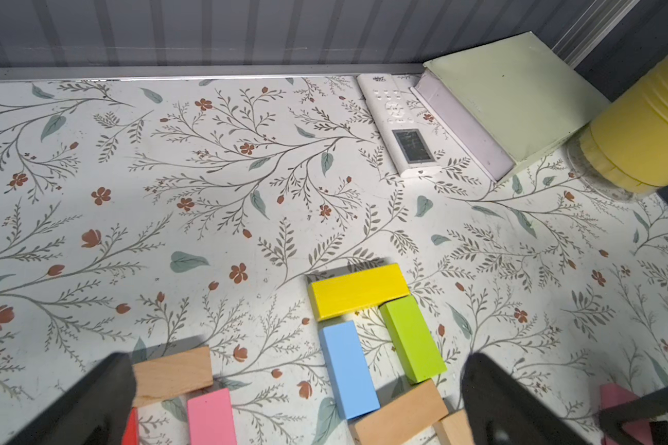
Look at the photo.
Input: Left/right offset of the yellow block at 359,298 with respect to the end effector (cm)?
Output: 5.5 cm right
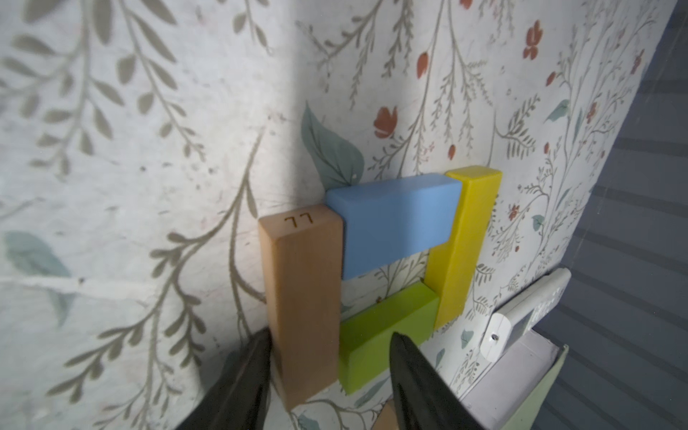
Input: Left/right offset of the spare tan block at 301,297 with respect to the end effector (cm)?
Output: 1.1 cm left
